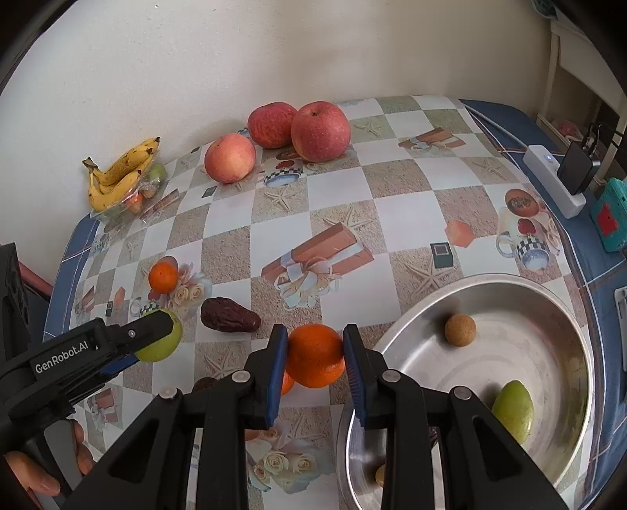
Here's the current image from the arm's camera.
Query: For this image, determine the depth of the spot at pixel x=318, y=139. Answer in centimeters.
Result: 24.9
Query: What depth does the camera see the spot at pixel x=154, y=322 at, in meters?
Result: 0.133
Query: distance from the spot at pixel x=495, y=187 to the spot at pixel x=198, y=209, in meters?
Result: 0.380
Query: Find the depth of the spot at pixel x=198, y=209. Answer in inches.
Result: 11.8
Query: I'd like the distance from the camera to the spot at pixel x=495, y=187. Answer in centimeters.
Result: 20.3
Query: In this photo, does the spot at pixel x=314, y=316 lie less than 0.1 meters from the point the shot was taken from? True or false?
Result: False.
